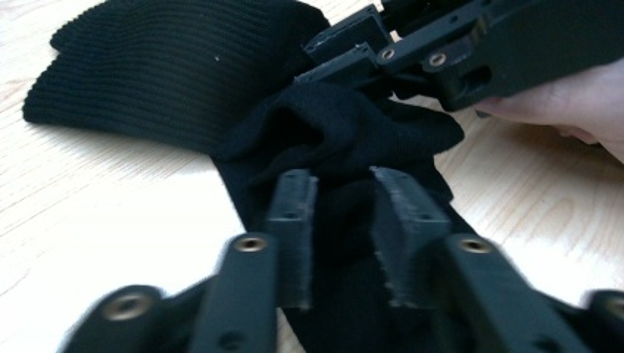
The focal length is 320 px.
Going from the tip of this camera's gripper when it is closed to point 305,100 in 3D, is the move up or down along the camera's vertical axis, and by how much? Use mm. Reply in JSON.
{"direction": "up", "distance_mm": 32}

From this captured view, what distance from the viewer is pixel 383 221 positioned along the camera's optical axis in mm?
91

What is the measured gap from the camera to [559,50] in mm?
90

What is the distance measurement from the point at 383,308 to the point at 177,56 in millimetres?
126

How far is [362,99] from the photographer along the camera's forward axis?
0.109m

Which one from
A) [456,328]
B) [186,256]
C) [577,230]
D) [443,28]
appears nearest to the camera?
[456,328]

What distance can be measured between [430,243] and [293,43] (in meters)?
0.115

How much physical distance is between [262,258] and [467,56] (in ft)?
0.265

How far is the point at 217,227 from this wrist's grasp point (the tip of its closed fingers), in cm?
5.1

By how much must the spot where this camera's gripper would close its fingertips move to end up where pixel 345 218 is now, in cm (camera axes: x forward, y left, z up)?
(-0.5, -0.1, -0.7)

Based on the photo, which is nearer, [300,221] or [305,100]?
[300,221]

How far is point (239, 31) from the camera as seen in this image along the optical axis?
0.455 ft

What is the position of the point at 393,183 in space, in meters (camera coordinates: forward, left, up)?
(0.092, -0.023, -0.002)

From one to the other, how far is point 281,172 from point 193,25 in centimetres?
7.9

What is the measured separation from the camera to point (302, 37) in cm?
15.2

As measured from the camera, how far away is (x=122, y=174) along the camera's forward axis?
0.446ft

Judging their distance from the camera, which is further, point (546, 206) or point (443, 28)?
point (546, 206)

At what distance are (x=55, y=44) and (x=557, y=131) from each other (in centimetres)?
27.2

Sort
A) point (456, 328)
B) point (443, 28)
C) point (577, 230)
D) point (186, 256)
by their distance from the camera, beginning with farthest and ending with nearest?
point (577, 230) > point (186, 256) > point (443, 28) > point (456, 328)

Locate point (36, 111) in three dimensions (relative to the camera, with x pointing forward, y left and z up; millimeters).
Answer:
(141, 123, 29)

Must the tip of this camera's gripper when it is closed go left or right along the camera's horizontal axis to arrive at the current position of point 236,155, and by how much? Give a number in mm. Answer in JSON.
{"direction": "left", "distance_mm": 40}

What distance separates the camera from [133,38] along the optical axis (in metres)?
0.141

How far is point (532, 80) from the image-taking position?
0.309 ft

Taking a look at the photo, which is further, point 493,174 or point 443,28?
point 493,174

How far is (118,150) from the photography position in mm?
141

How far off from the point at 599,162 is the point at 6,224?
27.0 cm

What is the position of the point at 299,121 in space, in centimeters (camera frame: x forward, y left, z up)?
(11.7, 0.5, 2.0)
